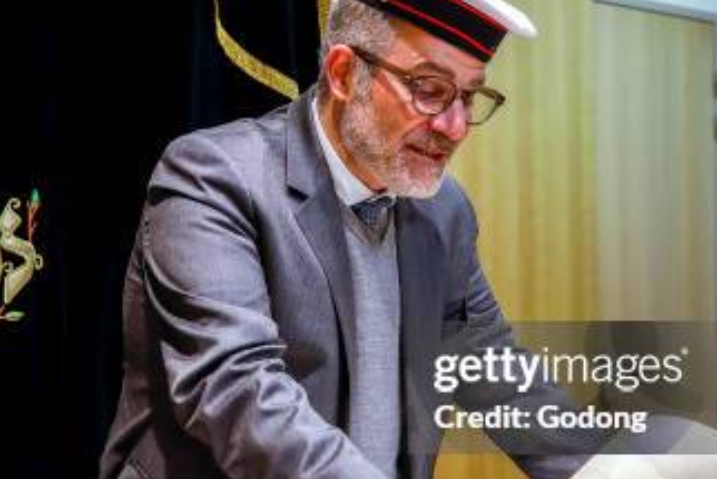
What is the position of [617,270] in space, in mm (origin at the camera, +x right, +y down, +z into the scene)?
(1082, 130, 5042)

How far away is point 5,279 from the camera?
2507mm

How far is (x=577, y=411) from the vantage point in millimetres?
1699

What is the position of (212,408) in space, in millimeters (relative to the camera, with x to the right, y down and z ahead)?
(-169, 196, 1364)

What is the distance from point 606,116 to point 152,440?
3.72 meters

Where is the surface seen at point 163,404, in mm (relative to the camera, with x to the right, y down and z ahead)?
(-269, 228, 1629)

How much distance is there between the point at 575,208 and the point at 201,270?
303cm

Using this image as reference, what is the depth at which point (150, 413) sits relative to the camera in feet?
5.39

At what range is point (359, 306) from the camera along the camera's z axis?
70.8 inches

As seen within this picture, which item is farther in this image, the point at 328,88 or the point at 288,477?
the point at 328,88

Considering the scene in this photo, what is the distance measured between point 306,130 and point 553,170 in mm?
2616

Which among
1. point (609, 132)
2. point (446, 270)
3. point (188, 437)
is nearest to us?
point (188, 437)

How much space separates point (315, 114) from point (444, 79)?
0.22 m

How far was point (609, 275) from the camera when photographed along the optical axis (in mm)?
4988

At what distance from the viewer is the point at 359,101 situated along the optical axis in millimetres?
1744

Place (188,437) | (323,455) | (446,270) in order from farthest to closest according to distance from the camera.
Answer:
(446,270) > (188,437) > (323,455)

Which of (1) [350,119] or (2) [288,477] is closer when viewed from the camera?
(2) [288,477]

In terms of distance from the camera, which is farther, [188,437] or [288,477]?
[188,437]

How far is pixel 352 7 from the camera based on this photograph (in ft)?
5.81

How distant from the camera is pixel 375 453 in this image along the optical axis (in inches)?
68.7

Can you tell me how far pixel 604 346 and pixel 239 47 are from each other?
2344 mm

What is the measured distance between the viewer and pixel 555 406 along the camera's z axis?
170 centimetres

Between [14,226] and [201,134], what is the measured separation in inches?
37.6
